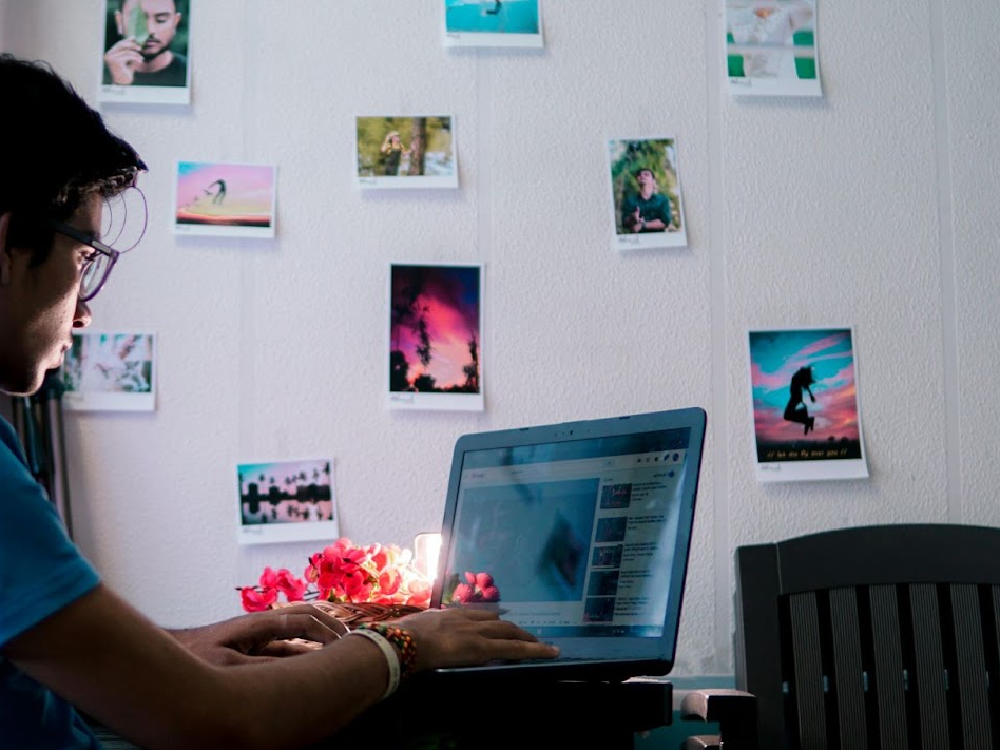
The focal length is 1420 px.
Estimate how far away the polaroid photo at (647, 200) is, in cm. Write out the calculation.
Edges: (642, 138), (652, 247)
True span ≈ 18.8 cm
Span in pixels = sqrt((652 - 642)^2 + (247 - 138)^2) = 109 px
Distance from the camera = focal length * true span / span in pixels = 1420 * 18.8 / 109 = 244.9 cm
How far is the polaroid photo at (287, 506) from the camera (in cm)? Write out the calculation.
Edges: (238, 501), (335, 501)
True span ≈ 16.1 cm
Span in pixels = 335 - 238 = 97 px
Distance from the camera = focal length * true span / span in pixels = 1420 * 16.1 / 97 = 235.7 cm
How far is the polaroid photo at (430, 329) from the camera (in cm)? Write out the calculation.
Edges: (438, 265), (437, 411)
True span ≈ 24.6 cm
Span in pixels = sqrt((438 - 437)^2 + (411 - 265)^2) = 146 px
Distance from the camera = focal length * true span / span in pixels = 1420 * 24.6 / 146 = 239.3 cm
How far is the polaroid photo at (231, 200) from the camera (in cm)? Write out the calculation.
Edges: (175, 200), (276, 200)
True span ≈ 17.2 cm
Span in pixels = 276 - 175 = 101 px
Distance from the camera = focal length * true span / span in pixels = 1420 * 17.2 / 101 = 241.8 cm
